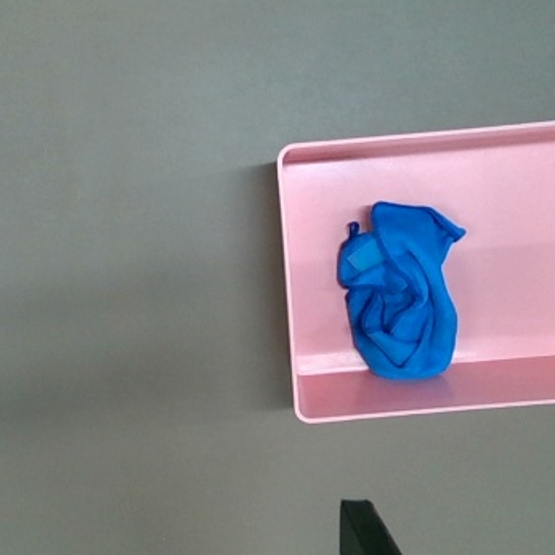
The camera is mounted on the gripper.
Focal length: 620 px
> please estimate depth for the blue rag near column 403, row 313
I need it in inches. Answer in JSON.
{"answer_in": 23.4}
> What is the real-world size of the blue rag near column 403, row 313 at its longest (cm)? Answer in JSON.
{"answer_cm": 16.6}
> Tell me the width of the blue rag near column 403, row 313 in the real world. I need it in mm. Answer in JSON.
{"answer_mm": 95}
